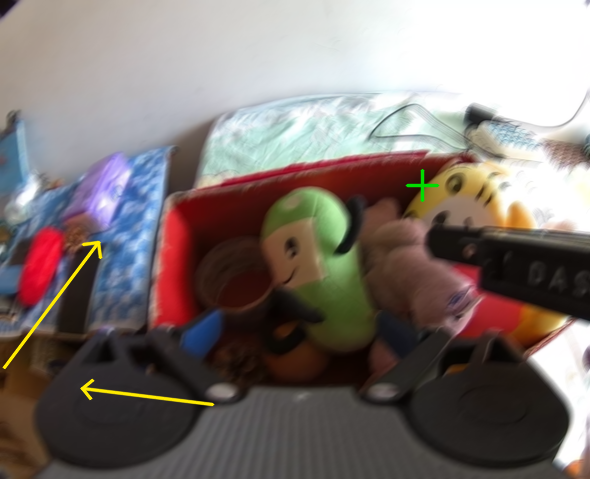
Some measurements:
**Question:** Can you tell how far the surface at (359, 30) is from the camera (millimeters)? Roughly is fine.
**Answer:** 453mm.

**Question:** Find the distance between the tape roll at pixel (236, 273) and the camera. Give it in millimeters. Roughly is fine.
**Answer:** 313mm.

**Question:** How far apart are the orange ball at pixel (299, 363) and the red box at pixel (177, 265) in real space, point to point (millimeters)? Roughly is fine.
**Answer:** 126mm.

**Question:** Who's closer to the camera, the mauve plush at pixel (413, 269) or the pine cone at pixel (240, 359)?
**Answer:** The mauve plush.

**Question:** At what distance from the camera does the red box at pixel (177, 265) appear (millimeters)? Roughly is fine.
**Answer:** 209mm.

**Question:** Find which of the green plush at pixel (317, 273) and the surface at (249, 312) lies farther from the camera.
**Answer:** The surface at (249, 312).

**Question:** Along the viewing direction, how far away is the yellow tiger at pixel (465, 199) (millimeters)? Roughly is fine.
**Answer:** 188mm.

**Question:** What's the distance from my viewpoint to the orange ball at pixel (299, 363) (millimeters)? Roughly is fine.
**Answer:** 204mm.

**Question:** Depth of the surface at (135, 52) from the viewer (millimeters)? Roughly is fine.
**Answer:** 400mm.

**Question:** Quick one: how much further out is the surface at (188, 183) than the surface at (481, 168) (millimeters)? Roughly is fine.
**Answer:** 527mm.

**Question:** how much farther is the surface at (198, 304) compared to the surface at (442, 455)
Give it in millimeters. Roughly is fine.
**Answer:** 201mm.

